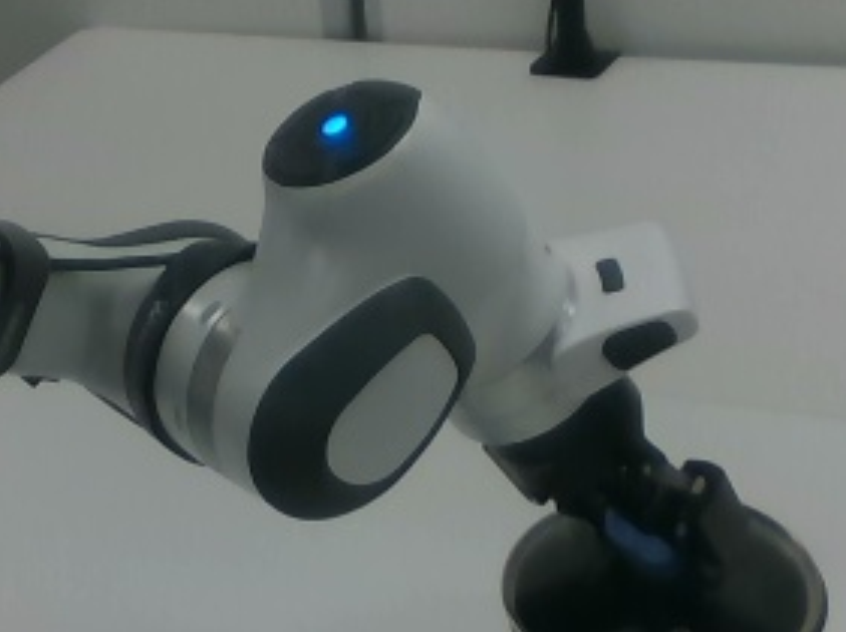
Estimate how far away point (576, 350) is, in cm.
80.7
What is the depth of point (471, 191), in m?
0.750
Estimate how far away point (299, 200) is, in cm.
73.2
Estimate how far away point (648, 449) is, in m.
0.882
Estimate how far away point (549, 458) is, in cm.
85.8
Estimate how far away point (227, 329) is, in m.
0.757
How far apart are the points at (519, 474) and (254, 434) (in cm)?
19.2
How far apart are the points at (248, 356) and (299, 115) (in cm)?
10.5
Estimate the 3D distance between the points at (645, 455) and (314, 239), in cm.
23.5
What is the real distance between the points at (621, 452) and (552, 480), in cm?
3.5
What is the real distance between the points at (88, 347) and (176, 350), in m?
0.050
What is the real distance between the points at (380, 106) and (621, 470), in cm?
24.0
